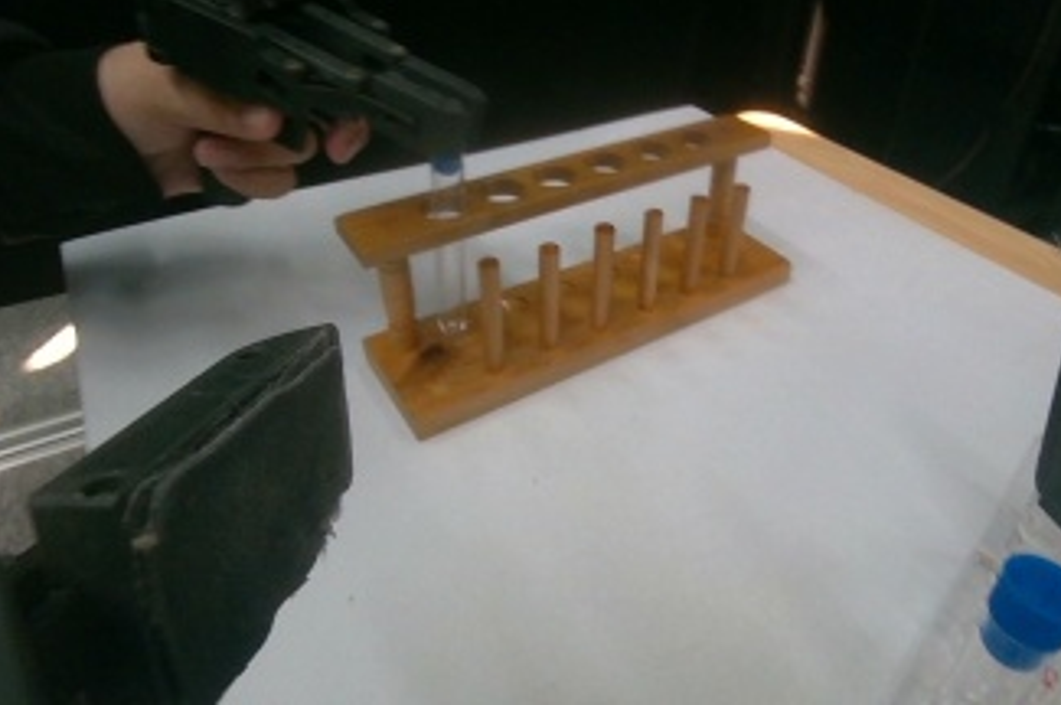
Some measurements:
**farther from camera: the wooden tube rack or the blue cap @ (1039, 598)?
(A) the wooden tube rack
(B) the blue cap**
A

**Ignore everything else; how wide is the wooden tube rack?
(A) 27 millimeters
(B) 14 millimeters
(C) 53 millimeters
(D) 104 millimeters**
D

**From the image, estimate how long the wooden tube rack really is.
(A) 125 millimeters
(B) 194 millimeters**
B

